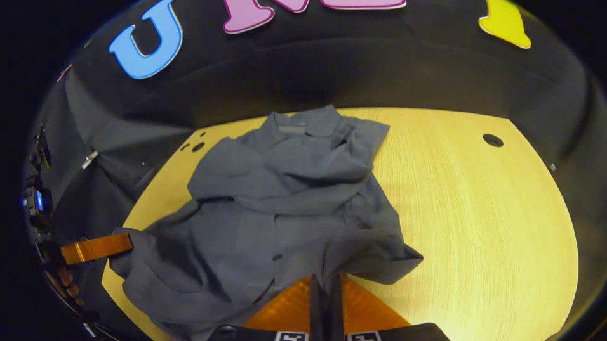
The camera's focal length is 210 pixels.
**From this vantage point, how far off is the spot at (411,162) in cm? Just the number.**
35.1

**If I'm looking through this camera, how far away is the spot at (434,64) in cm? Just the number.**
33.3

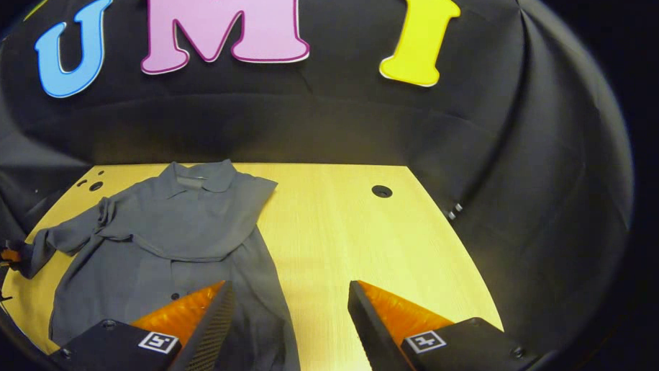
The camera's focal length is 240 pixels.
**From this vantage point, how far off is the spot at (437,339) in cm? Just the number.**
6.5

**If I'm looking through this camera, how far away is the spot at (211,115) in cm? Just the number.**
48.1

